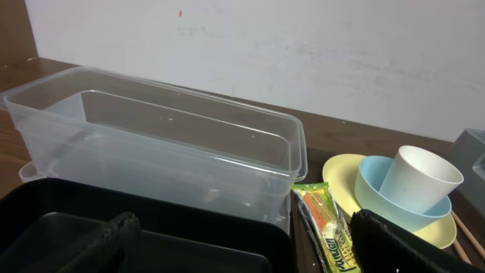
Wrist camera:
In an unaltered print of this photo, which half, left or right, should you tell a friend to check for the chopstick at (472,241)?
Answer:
right
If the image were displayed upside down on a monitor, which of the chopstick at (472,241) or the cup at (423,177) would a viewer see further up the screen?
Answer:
the chopstick
